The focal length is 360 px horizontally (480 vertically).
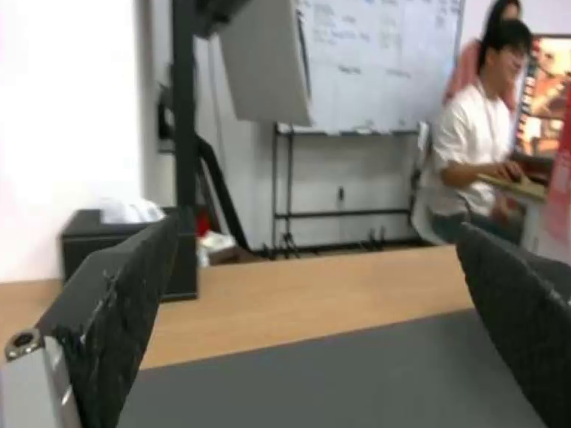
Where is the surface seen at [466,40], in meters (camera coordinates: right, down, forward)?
(1.536, -1.105, 3.074)

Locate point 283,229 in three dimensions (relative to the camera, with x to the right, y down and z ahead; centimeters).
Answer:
(-1.7, 9.9, 308.6)

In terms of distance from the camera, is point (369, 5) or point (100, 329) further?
point (369, 5)

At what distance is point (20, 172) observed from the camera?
23.69 inches

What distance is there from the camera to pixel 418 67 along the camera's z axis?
9.899 ft

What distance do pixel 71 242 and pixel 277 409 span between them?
358 mm

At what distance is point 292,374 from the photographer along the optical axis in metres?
0.461

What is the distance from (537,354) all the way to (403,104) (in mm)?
3190

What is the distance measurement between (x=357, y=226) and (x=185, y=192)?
2.604 meters

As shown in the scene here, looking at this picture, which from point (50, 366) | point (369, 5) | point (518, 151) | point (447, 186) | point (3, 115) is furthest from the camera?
point (369, 5)

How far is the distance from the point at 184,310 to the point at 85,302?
0.525 meters

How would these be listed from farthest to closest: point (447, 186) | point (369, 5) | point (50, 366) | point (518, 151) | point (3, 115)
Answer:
1. point (369, 5)
2. point (447, 186)
3. point (518, 151)
4. point (3, 115)
5. point (50, 366)

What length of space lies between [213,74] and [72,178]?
2165 millimetres

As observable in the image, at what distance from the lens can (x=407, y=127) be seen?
10.179ft

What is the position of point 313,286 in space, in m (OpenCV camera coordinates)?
(0.054, 0.104, 0.679)

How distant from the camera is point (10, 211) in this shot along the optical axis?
0.607 meters

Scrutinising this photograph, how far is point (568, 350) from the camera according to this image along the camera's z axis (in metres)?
0.080

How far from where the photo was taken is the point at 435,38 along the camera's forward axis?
3000mm

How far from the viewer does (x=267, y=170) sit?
9.723 feet

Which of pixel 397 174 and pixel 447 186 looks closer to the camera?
pixel 447 186

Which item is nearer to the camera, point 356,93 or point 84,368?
point 84,368

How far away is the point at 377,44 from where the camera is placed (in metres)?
2.867

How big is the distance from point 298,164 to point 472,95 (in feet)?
4.518
